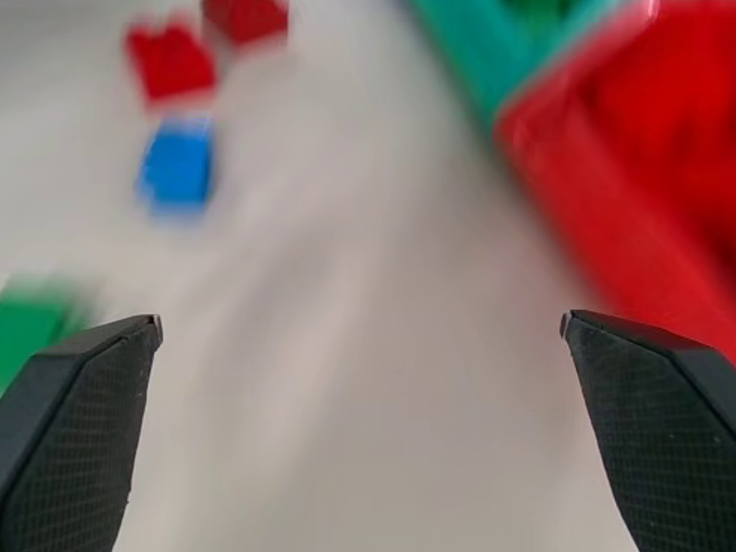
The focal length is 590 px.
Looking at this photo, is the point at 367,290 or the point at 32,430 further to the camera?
the point at 367,290

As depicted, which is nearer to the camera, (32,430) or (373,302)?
(32,430)

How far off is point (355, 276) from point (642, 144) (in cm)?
10.4

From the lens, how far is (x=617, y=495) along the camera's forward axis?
0.088m

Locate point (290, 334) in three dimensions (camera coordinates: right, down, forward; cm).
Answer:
(-2.5, 1.9, 19.4)

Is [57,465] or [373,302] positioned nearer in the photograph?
[57,465]

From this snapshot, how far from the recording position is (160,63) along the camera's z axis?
0.244 meters

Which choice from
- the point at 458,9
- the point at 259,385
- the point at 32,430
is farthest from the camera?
the point at 458,9

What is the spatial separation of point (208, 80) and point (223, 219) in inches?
2.76

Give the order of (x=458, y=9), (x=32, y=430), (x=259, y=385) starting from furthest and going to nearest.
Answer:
(x=458, y=9), (x=259, y=385), (x=32, y=430)

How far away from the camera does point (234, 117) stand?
0.263 m

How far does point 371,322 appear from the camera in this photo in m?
0.199

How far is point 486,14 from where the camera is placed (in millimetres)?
243

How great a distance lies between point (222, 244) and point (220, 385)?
5.9cm

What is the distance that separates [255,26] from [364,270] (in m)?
0.148

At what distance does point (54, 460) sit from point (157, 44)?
0.232 m

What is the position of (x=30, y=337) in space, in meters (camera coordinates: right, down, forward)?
(-0.098, 0.018, 0.166)

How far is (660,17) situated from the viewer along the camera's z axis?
0.194 metres

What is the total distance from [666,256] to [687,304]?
15 millimetres

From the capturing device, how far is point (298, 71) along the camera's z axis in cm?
28.9

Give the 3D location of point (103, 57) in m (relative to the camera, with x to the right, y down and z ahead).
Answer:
(-0.128, -0.106, 0.281)

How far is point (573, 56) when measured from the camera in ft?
0.677

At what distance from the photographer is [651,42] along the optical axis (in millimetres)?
199
